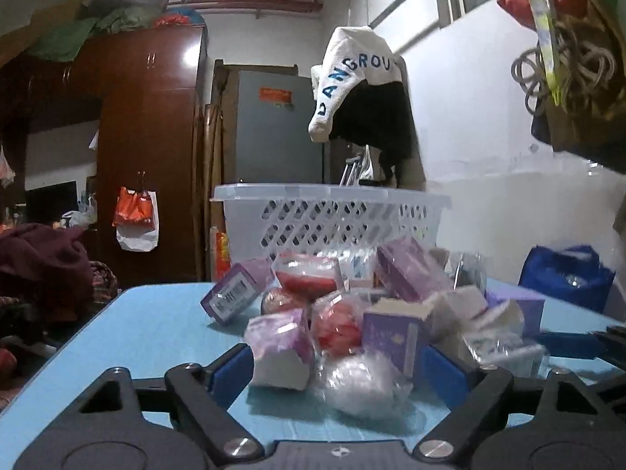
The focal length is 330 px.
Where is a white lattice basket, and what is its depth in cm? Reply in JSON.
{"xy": [333, 220], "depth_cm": 34.7}
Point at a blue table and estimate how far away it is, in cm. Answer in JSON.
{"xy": [128, 336], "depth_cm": 25.5}
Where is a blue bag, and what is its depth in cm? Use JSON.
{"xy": [569, 274], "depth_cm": 69.5}
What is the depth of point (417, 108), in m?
1.37
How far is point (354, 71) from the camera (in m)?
1.23
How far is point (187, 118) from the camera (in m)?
2.08
